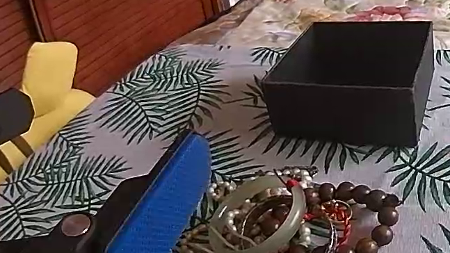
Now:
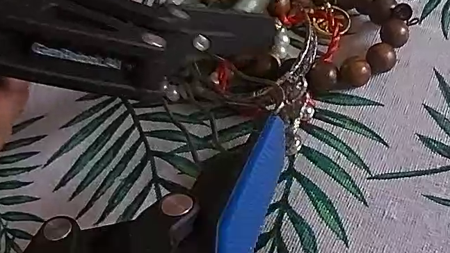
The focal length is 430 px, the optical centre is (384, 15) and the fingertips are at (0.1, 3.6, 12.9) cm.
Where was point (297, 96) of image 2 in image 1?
out of view
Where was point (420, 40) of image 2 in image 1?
[406, 216]
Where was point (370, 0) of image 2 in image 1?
[365, 193]
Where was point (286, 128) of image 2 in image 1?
out of view
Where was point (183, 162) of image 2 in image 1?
out of view
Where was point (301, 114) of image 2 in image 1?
out of view
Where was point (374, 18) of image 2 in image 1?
[370, 206]
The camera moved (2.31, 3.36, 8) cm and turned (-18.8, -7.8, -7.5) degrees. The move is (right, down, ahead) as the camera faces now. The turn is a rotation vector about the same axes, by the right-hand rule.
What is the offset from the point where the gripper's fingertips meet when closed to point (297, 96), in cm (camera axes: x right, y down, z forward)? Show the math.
Same point in image 1: out of view, so can't triangulate
Depth by eye ≈ 16.4 cm
Right of the camera = (x - centre x) × depth / focal length = (297 - 384) × 16.4 / 430 = -3.3 cm
Down from the camera = (y - centre y) × depth / focal length = (96 - 15) × 16.4 / 430 = 3.1 cm
From the fingertips = (right, down, depth) - fingertips = (-3.3, 3.1, 16.4) - (0.1, 3.6, 12.9) = (-3.4, -0.5, 3.5) cm
Between the fingers? no
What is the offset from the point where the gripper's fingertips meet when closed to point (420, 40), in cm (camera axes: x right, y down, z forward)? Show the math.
Same point in image 1: (406, 216)
Lens distortion: too large to triangulate
Depth by eye ≈ 21.2 cm
Right of the camera = (x - centre x) × depth / focal length = (420 - 384) × 21.2 / 430 = 1.8 cm
Down from the camera = (y - centre y) × depth / focal length = (40 - 15) × 21.2 / 430 = 1.2 cm
From the fingertips = (right, down, depth) - fingertips = (1.8, 1.2, 21.2) - (0.1, 3.6, 12.9) = (1.7, -2.4, 8.3) cm
Between the fingers? no
